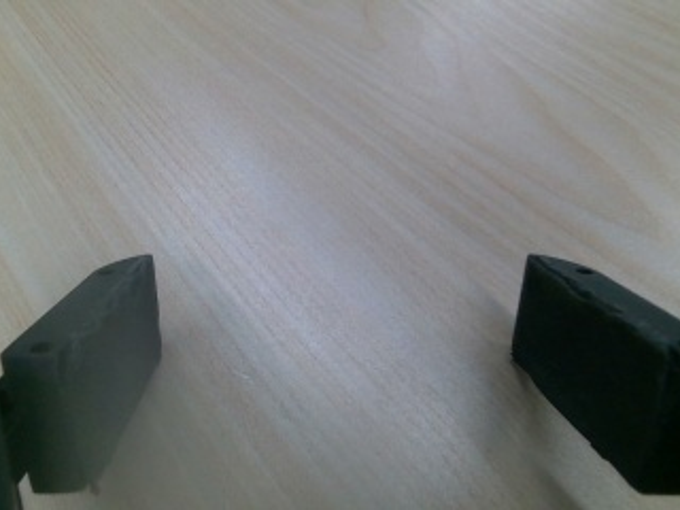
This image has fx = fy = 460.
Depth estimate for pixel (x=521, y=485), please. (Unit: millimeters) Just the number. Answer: 93
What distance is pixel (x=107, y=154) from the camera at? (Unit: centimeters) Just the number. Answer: 12.5
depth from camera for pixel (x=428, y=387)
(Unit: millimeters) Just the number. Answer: 101
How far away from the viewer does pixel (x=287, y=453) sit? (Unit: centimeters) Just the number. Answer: 9.2
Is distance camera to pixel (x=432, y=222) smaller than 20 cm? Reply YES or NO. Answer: YES.
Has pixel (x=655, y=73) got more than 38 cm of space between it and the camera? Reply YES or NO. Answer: NO.
